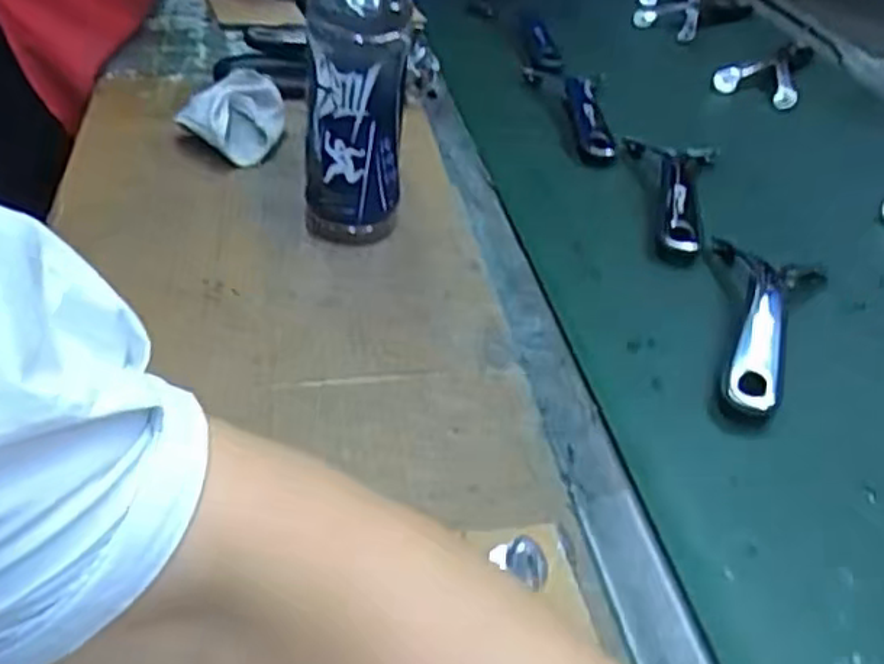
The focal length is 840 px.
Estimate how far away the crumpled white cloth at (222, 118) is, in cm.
71.6
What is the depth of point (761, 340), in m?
0.54
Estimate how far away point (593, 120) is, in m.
0.79
